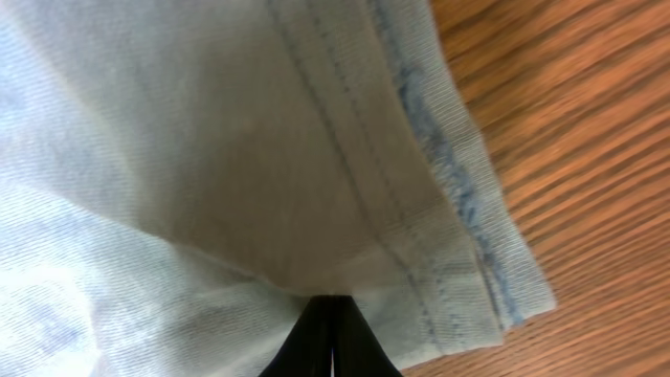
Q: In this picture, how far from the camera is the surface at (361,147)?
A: 3.1 in.
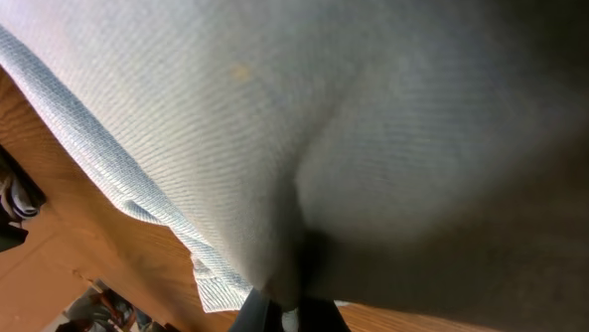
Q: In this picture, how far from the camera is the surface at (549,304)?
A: 2.8 in.
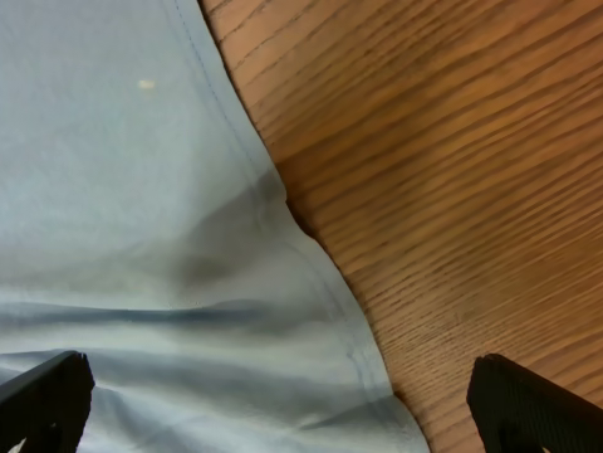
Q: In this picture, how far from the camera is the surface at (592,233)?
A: 8.0 in.
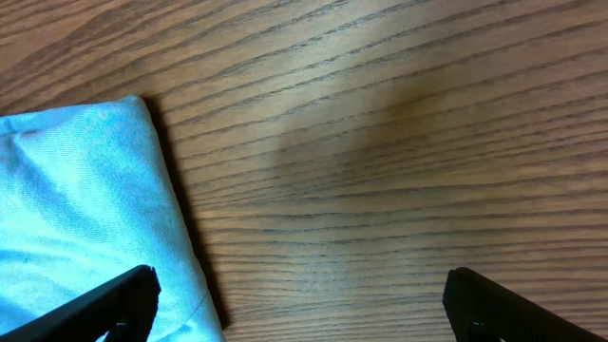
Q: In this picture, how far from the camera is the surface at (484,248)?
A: 6.5 in.
